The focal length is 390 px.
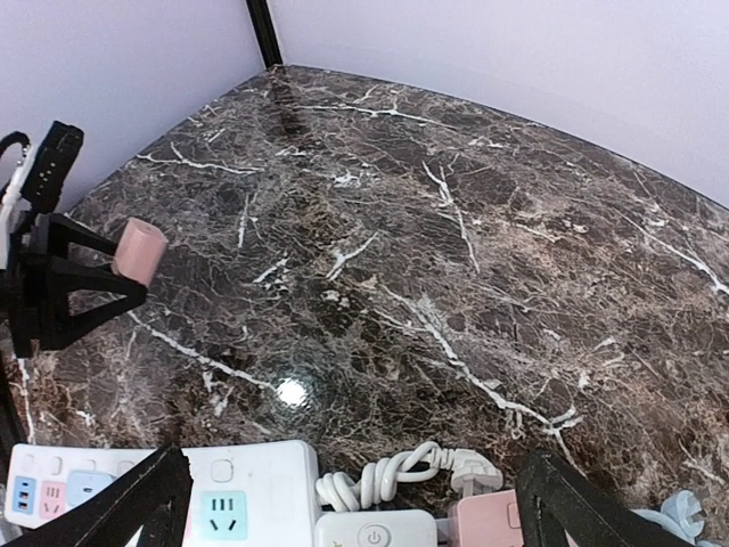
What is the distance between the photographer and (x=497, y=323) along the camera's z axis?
0.303 meters

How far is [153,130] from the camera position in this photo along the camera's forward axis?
0.642 m

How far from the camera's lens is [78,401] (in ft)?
1.007

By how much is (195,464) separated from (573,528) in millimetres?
246

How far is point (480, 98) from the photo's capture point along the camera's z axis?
0.532 meters

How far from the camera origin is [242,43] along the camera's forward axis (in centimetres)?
69.9

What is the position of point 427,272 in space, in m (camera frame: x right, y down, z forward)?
(0.066, -0.002, 0.345)

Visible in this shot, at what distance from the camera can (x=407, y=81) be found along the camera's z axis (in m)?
0.597

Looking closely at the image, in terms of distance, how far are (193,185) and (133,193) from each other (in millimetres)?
110

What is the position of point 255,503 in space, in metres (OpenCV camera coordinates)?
(-0.063, 0.145, 0.215)

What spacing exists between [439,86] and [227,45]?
44.3 centimetres

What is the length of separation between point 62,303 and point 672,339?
47.4cm

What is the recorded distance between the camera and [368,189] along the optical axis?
16.70 inches

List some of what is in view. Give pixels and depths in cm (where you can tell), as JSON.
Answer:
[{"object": "pink block", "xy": [490, 527], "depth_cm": 14.4}, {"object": "small white switch block", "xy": [376, 532], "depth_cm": 15.0}, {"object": "coiled white cord", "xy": [410, 479]}]

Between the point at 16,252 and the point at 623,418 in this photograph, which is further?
the point at 623,418

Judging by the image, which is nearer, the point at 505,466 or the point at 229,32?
the point at 505,466

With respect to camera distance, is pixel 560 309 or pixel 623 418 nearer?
pixel 623 418

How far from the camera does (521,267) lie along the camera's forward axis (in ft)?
1.089
